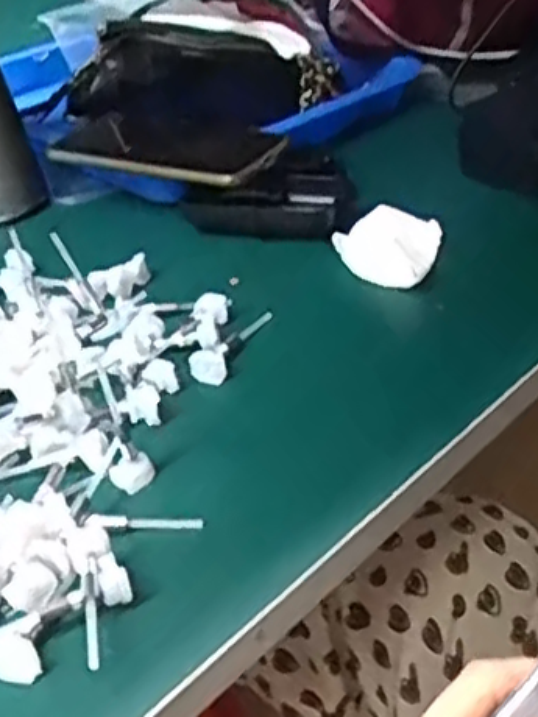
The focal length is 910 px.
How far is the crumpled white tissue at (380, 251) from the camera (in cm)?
55.6
